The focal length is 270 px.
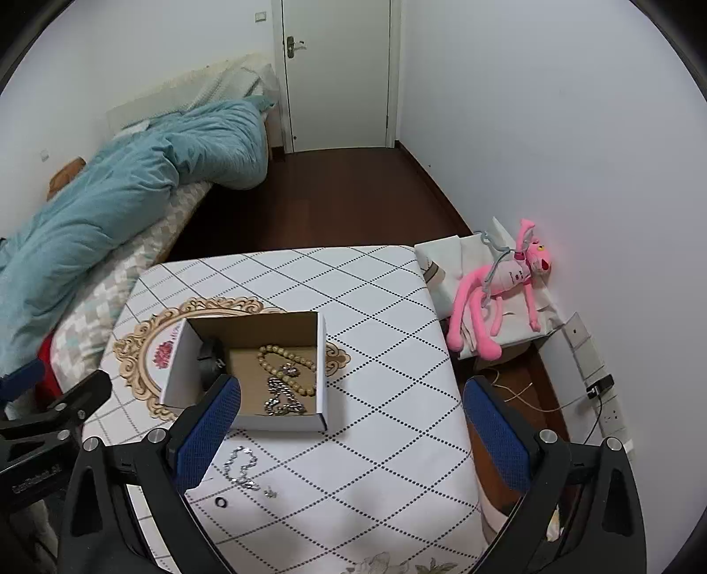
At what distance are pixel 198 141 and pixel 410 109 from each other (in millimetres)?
1516

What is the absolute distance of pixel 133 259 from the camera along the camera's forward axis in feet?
1.548

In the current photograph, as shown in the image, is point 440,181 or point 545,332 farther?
point 440,181

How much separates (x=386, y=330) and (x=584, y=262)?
1.877ft

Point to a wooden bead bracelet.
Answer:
(282, 353)

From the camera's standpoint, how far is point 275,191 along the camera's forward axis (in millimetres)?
1565

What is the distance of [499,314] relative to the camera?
0.685 m

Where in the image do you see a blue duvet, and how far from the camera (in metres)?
(133, 194), 0.443 metres

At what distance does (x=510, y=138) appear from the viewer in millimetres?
686

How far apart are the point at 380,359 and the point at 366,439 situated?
0.107 meters

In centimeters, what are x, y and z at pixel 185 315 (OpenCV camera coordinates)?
(-27.4, 2.5, 38.9)

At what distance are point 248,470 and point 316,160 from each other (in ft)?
6.782

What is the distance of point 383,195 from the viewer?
150.7 cm

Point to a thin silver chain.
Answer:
(240, 466)

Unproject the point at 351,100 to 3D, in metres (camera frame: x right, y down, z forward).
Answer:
(-0.005, -1.563, 1.717)

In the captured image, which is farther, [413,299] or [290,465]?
[413,299]

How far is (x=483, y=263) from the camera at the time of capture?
81.5cm

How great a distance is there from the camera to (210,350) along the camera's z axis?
293 mm

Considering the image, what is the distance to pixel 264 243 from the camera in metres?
1.220

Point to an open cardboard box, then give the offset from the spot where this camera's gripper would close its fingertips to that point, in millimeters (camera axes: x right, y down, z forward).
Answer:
(322, 353), offset (-30, 17, 141)

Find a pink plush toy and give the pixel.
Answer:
[499,282]

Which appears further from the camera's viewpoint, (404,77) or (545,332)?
(404,77)

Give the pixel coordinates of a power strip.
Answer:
(615,415)
